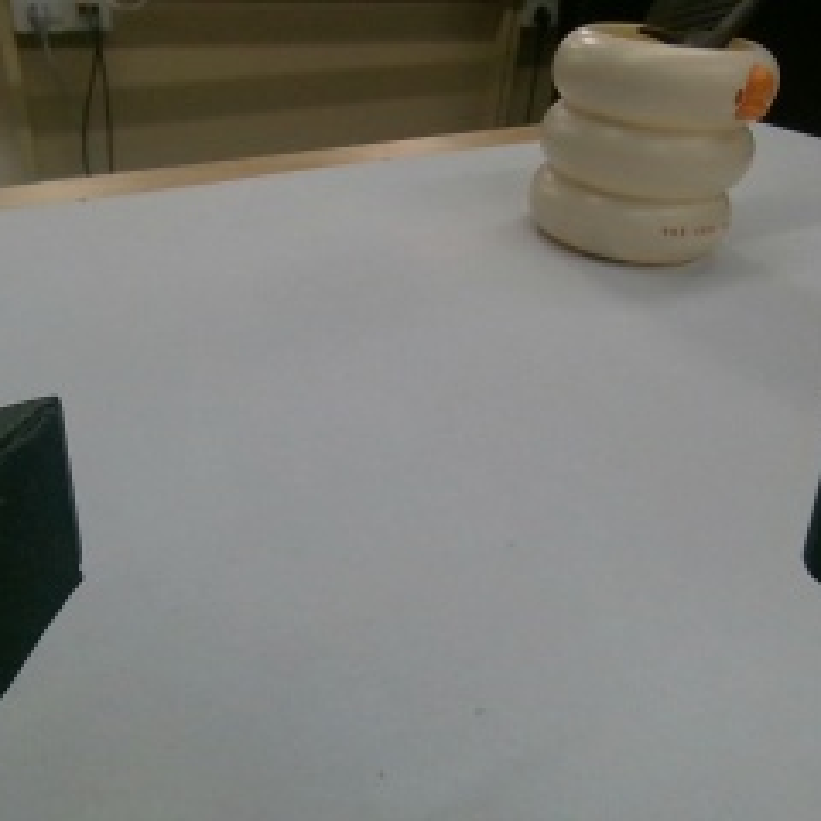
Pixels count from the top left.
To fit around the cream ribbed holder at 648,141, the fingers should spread 96 mm.
